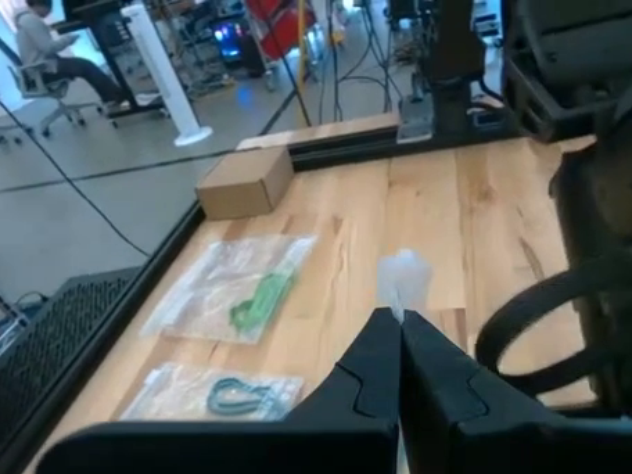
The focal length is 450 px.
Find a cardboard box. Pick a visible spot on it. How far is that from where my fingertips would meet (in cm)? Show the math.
Where the fingertips would meet: pixel (399, 332), depth ≈ 11.0 cm
Cardboard box: pixel (241, 189), depth ≈ 60.1 cm
Forward = object depth − fingertip depth = 60.1 − 11.0 = 49.1 cm
Right of the fingertips ≈ -16.6 cm
Down from the fingertips ≈ -10.5 cm
Total distance = √(forward² + right² + down²) = √(49.1² + (-16.6)² + (-10.5)²) = 52.9 cm
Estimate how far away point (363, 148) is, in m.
0.670
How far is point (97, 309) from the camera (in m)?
0.797
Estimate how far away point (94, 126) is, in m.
4.407
